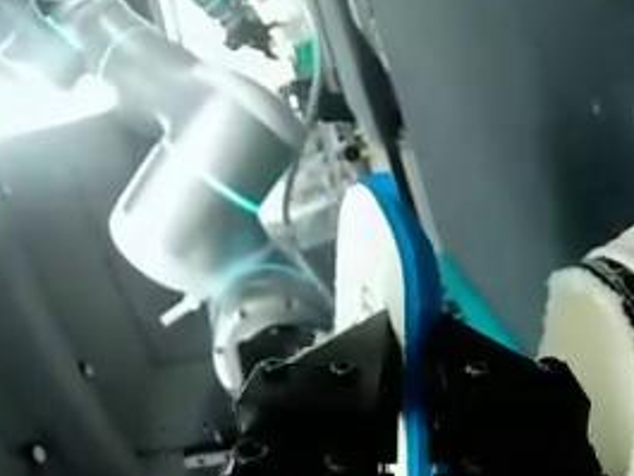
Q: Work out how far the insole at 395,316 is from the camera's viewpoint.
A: 0.11 metres
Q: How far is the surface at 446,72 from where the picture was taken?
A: 0.38 metres
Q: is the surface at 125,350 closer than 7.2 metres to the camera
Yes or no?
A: Yes
